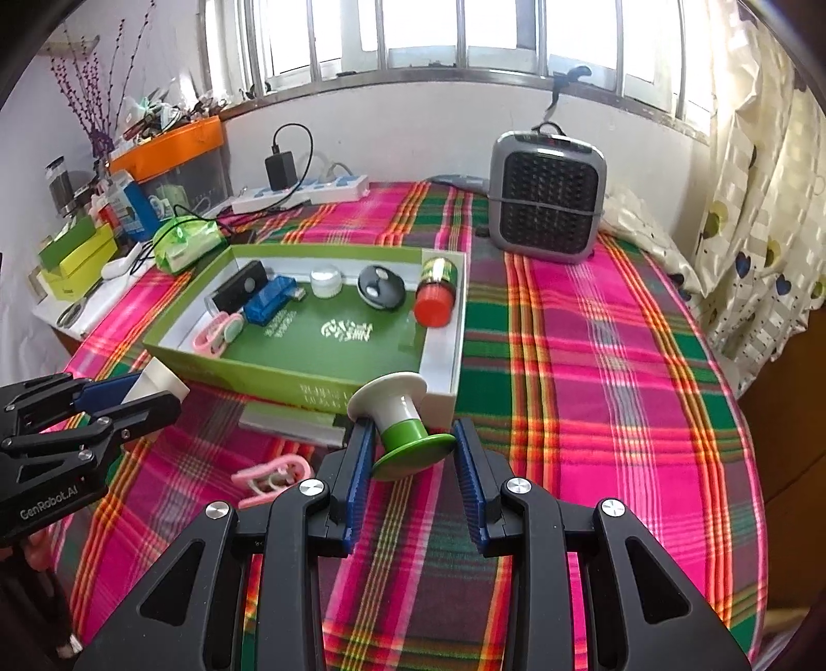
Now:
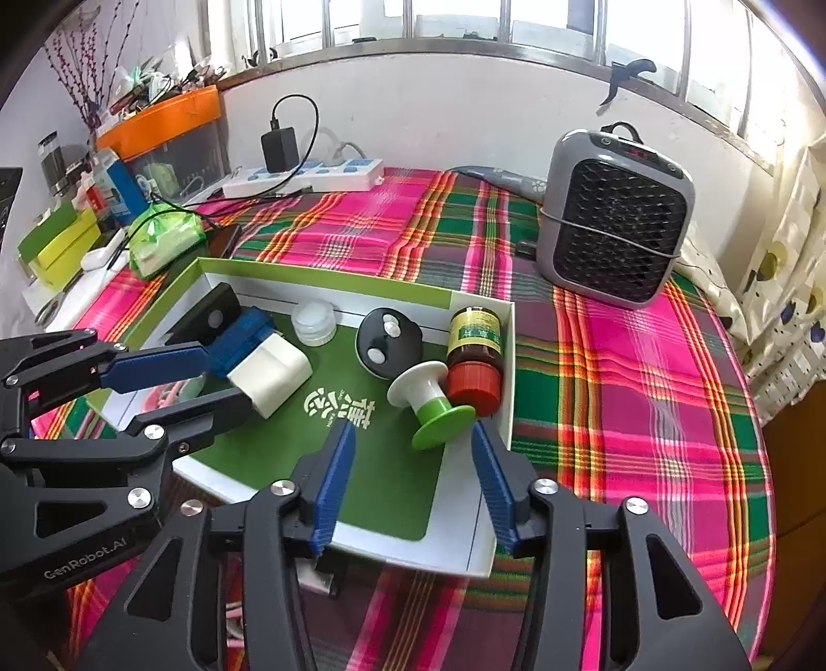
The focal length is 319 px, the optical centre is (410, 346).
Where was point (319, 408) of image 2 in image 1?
[332, 332]
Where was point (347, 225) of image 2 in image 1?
[343, 225]
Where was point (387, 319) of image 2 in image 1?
[378, 270]
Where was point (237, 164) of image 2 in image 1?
[241, 186]
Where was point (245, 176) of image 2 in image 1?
[252, 194]
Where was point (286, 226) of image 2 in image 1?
[294, 229]
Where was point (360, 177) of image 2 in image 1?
[350, 190]
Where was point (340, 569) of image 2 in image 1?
[350, 428]
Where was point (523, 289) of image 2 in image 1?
[480, 254]
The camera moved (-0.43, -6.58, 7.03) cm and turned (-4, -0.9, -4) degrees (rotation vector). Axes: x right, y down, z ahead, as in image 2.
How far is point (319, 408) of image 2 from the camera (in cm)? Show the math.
Same point in image 1: (332, 332)
Lens distortion: small
Without the rotation = (332, 332) rotated by (4, 0.9, 4) degrees = (339, 304)
Shift in y = 304 - 408 = -104 px
Pixels from centre = 304 - 346 = -42 px
Depth = (focal length * move down - pixels from centre * move ahead) / shift = (319 * (-6.58) - (-42) * 7.03) / (-104) = (-2099.02 - (-295.26)) / (-104) = -1803.76 / (-104) = 17.3 cm
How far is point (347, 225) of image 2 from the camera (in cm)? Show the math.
Same point in image 1: (343, 225)
Lens distortion: too large to triangulate
Depth by eye: about 31.1 cm
